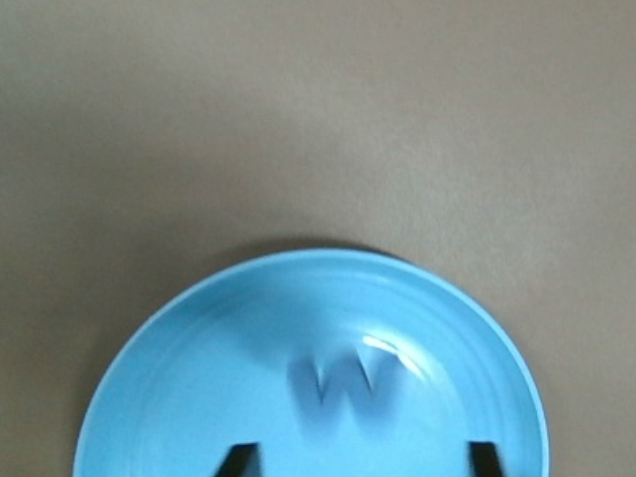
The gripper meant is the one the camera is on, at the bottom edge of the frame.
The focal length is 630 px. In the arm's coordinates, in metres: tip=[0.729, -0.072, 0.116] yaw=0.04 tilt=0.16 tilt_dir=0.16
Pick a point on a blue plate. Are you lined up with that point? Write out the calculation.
Blue plate: at (159, 403)
Spot straight below the gripper: (336, 355)
Offset right in the image: about -0.075 m
Offset up in the image: about -0.015 m
Image right, in the arm's axes = (cos(yaw), sin(yaw)) = (cos(0.04), sin(0.04)) = (0.999, 0.040)
Image up, in the arm's axes = (-sin(yaw), cos(yaw)) = (-0.040, 0.999)
Move = offset right * image right + offset up * image up = -0.075 * (0.999, 0.040) + (-0.015) * (-0.040, 0.999) = (-0.074, -0.018) m
Target = tip + move = (0.729, -0.072) + (-0.074, -0.018) = (0.655, -0.090) m
Distance to move = sqrt((-0.074)^2 + (-0.018)^2) = 0.076 m
Lined up (within 0.02 m)? 0.076 >= 0.02, so no
